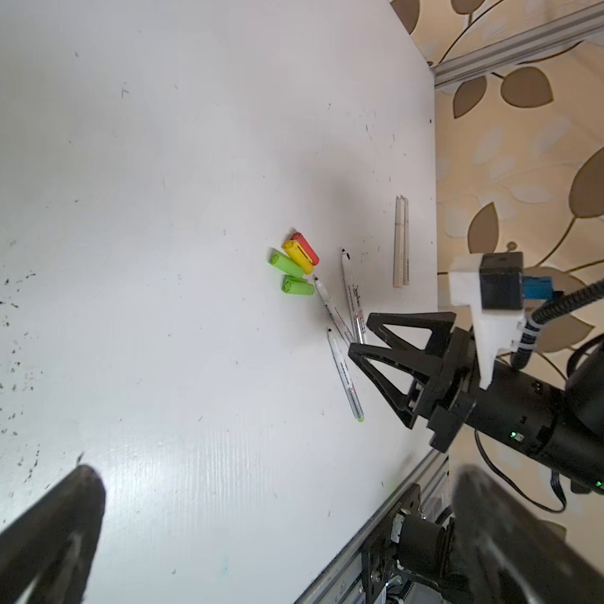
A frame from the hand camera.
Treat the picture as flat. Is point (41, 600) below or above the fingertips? below
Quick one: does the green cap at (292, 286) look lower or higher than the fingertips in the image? higher
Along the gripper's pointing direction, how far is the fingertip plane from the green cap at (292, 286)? 9.3 inches
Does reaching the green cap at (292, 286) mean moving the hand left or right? right
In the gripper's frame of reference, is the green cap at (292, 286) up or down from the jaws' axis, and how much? 2.6 inches down
